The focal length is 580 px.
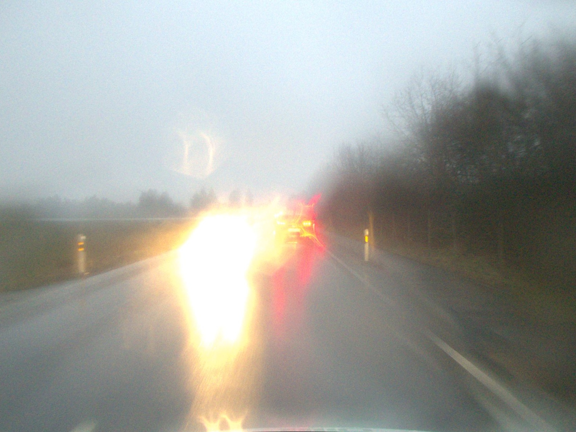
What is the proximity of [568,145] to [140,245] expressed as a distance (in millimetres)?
19438

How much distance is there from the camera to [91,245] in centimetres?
1657

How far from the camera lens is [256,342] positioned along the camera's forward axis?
7.09m

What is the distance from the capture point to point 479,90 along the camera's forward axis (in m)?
20.8

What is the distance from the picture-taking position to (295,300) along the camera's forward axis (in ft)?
79.8

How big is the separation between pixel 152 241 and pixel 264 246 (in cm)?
638

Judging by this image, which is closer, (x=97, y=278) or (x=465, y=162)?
(x=97, y=278)

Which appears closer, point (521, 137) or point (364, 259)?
point (521, 137)

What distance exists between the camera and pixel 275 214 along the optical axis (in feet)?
80.6

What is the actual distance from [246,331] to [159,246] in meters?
20.5

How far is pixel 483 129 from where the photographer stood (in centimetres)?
2089

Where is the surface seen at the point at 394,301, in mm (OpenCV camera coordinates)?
(1910, 1473, 10461)

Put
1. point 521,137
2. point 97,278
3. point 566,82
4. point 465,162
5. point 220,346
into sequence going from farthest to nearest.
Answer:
point 465,162 > point 521,137 > point 97,278 > point 566,82 > point 220,346

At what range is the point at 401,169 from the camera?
32.9 m

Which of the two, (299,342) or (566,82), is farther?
(566,82)

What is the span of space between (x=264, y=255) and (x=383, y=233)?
6201 millimetres

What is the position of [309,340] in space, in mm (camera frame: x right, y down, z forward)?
(276, 1505, 7393)

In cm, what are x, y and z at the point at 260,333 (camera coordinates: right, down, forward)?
(-36, 149, 773)

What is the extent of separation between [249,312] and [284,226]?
1548 centimetres

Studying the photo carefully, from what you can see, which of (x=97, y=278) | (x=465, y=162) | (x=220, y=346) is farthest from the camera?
(x=465, y=162)

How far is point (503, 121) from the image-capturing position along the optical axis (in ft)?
70.8

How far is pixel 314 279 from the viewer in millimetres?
24466

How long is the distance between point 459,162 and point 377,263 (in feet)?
22.3
